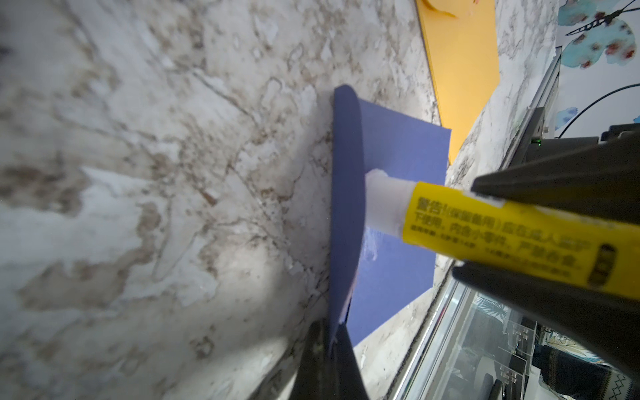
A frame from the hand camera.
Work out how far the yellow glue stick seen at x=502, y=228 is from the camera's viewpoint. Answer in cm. 6.5
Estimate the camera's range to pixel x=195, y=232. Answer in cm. 6.1
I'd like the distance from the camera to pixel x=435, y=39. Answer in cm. 12.6
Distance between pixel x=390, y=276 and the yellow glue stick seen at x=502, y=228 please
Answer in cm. 7.0
